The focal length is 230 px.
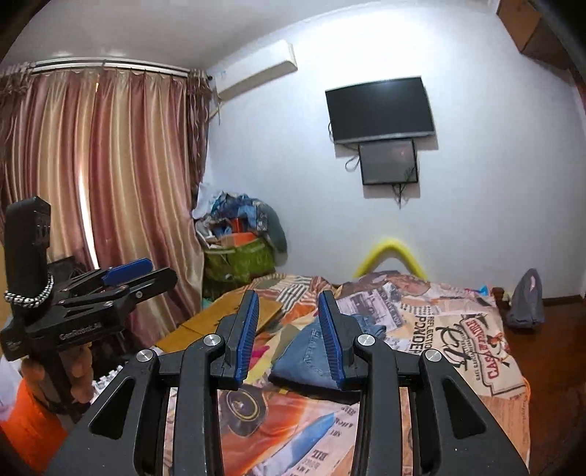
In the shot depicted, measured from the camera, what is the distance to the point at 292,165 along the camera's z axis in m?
1.75

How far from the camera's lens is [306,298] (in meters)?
1.14

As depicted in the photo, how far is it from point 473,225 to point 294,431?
1.58 m

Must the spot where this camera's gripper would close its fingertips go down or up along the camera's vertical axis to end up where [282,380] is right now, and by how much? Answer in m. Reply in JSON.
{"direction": "down", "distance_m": 0.303}

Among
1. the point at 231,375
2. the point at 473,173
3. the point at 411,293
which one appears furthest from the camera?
the point at 473,173

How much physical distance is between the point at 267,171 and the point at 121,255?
1361mm

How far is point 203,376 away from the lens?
0.06 m

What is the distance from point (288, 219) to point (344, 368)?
1.84 metres

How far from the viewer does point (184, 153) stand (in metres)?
1.87

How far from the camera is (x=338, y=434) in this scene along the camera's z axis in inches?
11.77

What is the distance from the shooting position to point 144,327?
1336mm

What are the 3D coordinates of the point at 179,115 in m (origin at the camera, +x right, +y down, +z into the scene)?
(-1.047, -1.247, 1.774)

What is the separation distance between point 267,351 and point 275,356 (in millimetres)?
79

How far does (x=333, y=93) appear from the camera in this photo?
4.430 feet

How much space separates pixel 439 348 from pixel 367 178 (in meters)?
1.21

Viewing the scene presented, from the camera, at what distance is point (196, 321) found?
0.91 m

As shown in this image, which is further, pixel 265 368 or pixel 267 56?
pixel 267 56

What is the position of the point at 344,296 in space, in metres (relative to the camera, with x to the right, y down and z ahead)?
(0.229, 0.211, 0.867)

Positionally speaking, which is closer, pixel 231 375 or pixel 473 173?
pixel 231 375

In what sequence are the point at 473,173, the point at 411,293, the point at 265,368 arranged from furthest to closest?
the point at 473,173, the point at 411,293, the point at 265,368

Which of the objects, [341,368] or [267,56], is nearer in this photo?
[341,368]

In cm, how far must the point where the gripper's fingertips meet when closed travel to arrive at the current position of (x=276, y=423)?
41.1

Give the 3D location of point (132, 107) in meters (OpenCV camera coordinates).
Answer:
(-1.304, -1.147, 1.323)

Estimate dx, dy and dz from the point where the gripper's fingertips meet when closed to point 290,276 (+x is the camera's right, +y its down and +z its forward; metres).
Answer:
(0.025, 0.160, 1.202)

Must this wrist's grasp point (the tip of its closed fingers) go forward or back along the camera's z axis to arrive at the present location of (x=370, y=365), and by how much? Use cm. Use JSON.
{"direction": "back", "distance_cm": 6.1}

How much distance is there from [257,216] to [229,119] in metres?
1.09

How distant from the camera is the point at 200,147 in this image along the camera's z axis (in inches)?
78.49
